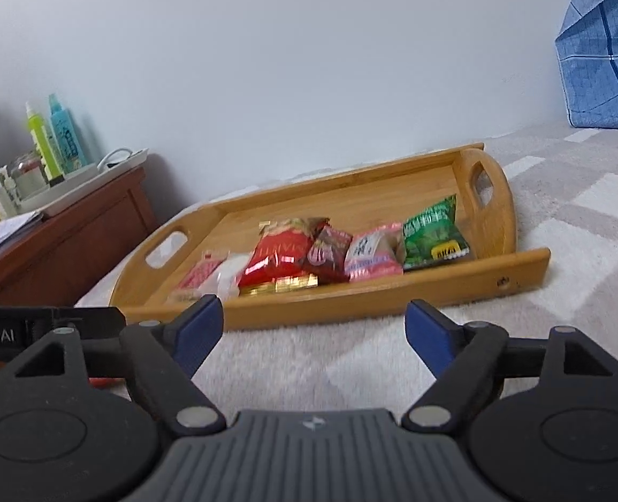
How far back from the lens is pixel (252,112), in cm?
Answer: 69.6 cm
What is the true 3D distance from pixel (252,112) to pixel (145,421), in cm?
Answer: 70.2 cm
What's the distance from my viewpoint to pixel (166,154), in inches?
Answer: 30.7 in
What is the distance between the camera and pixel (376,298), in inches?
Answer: 9.7 in
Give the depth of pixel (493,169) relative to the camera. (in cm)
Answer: 30.3 cm
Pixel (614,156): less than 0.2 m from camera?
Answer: no
